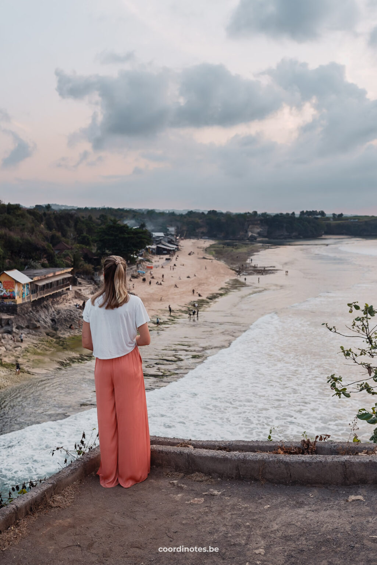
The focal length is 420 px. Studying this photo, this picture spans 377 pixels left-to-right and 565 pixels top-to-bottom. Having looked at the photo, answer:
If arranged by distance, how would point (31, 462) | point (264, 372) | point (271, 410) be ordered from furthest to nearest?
point (264, 372) > point (271, 410) > point (31, 462)

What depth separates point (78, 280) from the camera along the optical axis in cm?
3488

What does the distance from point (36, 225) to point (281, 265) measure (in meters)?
33.1

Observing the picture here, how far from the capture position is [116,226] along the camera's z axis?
44.5 metres

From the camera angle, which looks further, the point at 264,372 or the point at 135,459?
the point at 264,372

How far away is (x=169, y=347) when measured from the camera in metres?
21.6

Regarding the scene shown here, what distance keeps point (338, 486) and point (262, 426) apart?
7.93 metres

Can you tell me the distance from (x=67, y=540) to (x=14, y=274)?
22.2 m

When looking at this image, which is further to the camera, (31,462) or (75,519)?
(31,462)

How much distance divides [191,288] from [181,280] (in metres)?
5.09

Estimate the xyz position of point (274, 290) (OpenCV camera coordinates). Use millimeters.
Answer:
(7944, 699, 39312)

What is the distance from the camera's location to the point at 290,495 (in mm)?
4059

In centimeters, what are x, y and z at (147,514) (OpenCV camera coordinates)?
(-36, 207, 378)

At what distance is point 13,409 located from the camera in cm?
1425

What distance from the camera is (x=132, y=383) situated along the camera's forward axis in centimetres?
417

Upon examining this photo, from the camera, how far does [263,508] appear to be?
3814 mm

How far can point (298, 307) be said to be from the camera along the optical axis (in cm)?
3019

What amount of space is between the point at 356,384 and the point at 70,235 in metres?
48.7

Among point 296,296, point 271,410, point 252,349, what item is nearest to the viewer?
point 271,410

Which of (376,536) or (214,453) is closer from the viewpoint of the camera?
(376,536)

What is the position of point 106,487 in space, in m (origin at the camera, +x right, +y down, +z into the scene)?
(-0.83, 2.07, 4.29)

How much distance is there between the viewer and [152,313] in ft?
96.6

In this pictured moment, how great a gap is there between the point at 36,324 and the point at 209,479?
21.2 meters
